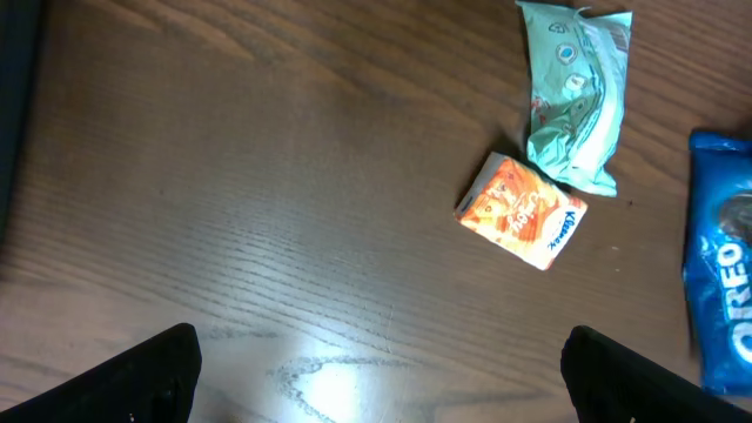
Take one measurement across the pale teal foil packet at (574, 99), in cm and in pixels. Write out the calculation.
True size ≈ 5.6 cm
Edges: (531, 96), (622, 103)
Size in pixels = sqrt((622 - 531)^2 + (103 - 96)^2) = 91 px
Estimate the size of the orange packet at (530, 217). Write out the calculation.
True size ≈ 7.3 cm
Edges: (474, 183), (567, 239)
Size in pixels = sqrt((567 - 474)^2 + (239 - 183)^2) = 109 px
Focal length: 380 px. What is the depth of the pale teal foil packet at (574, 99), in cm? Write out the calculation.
Distance = focal length * true size / size in pixels = 380 * 5.6 / 91 = 23.4 cm
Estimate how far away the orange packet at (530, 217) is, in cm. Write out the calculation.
Distance = focal length * true size / size in pixels = 380 * 7.3 / 109 = 25.4 cm
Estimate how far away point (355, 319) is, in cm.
28.4
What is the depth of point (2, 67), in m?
0.219
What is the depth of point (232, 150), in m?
0.257
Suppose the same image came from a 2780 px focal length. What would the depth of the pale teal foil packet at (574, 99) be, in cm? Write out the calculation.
Distance = focal length * true size / size in pixels = 2780 * 5.6 / 91 = 171.1 cm
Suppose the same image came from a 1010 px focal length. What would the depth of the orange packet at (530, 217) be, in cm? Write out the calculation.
Distance = focal length * true size / size in pixels = 1010 * 7.3 / 109 = 67.6 cm
